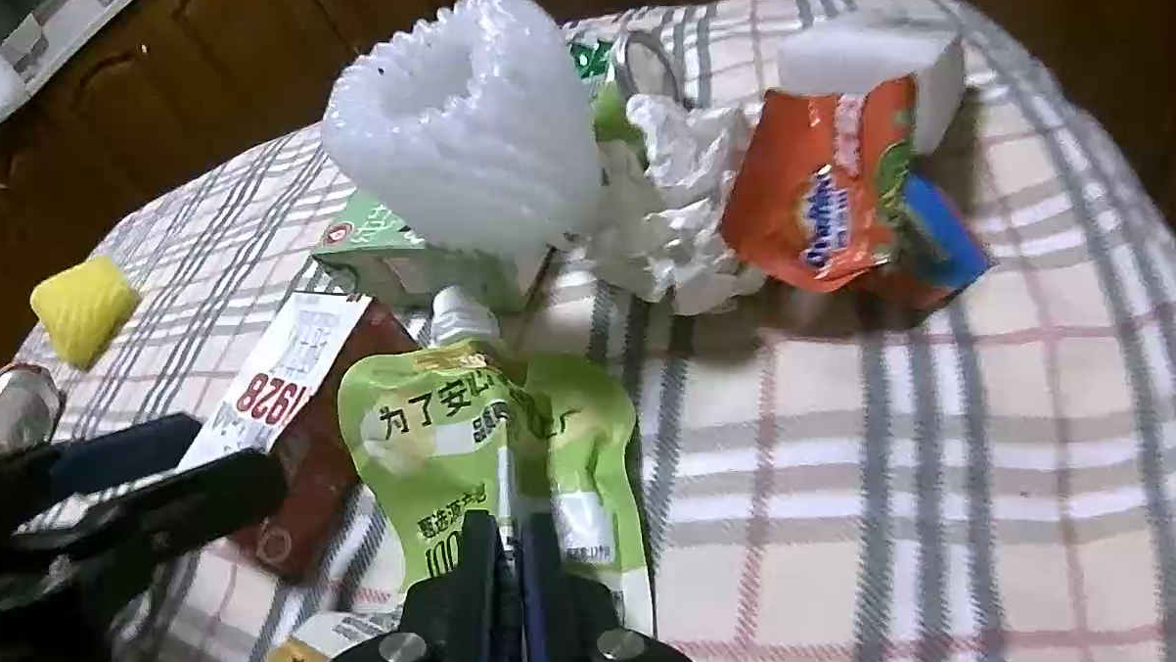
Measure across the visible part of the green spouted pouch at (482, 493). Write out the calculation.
Real size: about 6.2 cm
Edges: (378, 504), (627, 480)
Size in the image = sqrt((627 - 378)^2 + (504 - 480)^2) = 250 px
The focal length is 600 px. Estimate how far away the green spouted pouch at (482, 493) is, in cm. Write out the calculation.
Distance from the camera = focal length * real size / size in the image = 600 * 6.2 / 250 = 14.9 cm
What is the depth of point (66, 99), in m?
1.056
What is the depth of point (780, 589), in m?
0.108
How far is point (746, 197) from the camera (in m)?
0.129
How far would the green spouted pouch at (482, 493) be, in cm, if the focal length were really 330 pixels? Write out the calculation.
Distance from the camera = focal length * real size / size in the image = 330 * 6.2 / 250 = 8.2 cm
